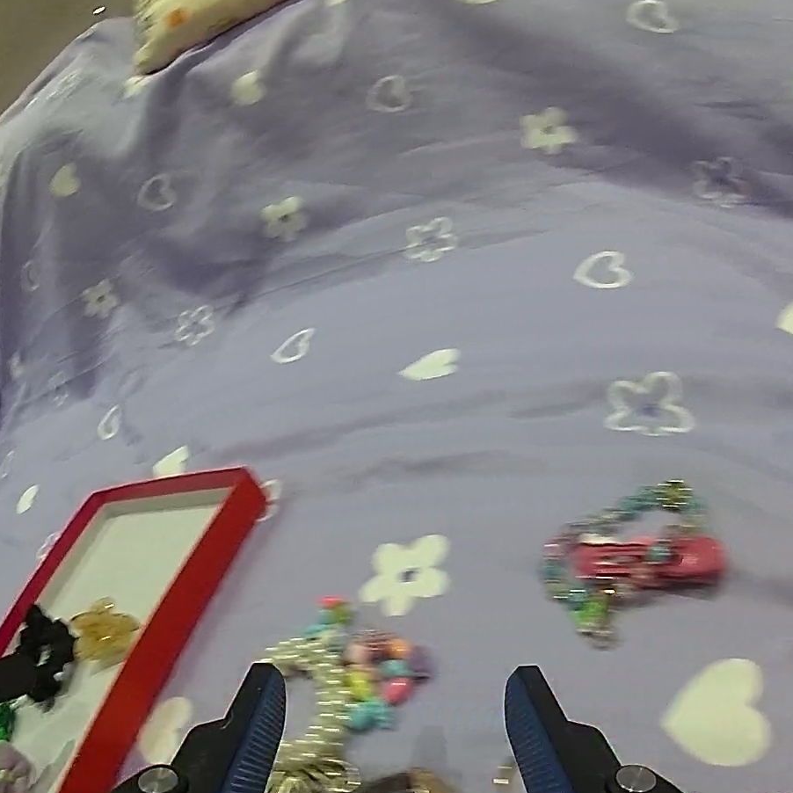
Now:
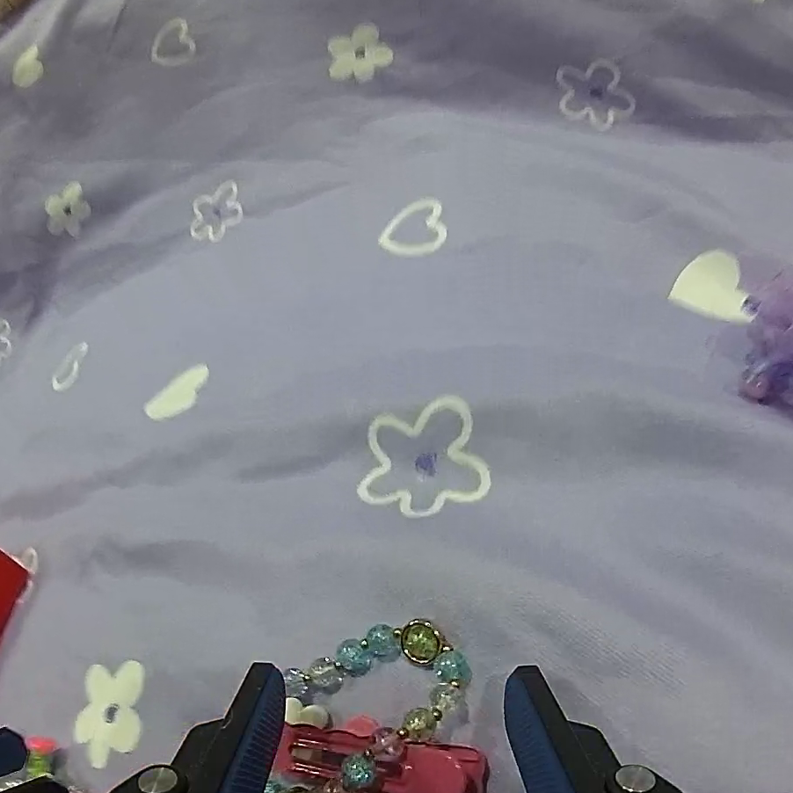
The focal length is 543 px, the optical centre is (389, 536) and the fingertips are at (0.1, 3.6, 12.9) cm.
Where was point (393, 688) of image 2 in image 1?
[659, 522]
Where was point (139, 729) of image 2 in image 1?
[446, 581]
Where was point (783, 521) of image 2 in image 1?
out of view
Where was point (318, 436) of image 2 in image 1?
[571, 392]
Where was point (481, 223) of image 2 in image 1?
[650, 271]
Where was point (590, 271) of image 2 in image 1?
[728, 307]
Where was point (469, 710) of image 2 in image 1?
[712, 529]
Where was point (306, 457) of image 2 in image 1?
[564, 403]
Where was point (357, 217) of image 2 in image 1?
[555, 257]
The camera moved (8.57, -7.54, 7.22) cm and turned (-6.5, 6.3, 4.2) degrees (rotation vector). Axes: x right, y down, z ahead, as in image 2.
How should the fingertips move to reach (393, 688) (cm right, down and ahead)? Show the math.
Match in image 1: (659, 522)
Lens distortion: large, but it has little effect on this depth
Without the rotation = (659, 522) rotated by (6.5, -6.3, -4.2) degrees = (587, 445)
Shift in y = 445 - 688 = -243 px
Pixels from centre = 445 - 536 = -91 px
Depth = (focal length * move down - pixels from centre * move ahead) / shift = (543 * (-7.54) - (-91) * 7.22) / (-243) = (-4094.22 - (-657.02)) / (-243) = -3437.2 / (-243) = 14.1 cm
Right of the camera ≈ 0.1 cm
Down from the camera ≈ 4.1 cm
From the fingertips = (right, down, depth) - fingertips = (0.1, 4.1, 14.1) - (0.1, 3.6, 12.9) = (0.0, 0.5, 1.2) cm
Between the fingers? maybe
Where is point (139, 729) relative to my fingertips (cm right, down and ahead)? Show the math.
Match in image 1: (446, 581)
Lens distortion: too large to triangulate
Depth ≈ 16.5 cm
Right of the camera ≈ -8.6 cm
Down from the camera ≈ 6.7 cm
From the fingertips = (right, down, depth) - fingertips = (-8.6, 6.7, 16.5) - (0.1, 3.6, 12.9) = (-8.7, 3.1, 3.6) cm
Between the fingers? no
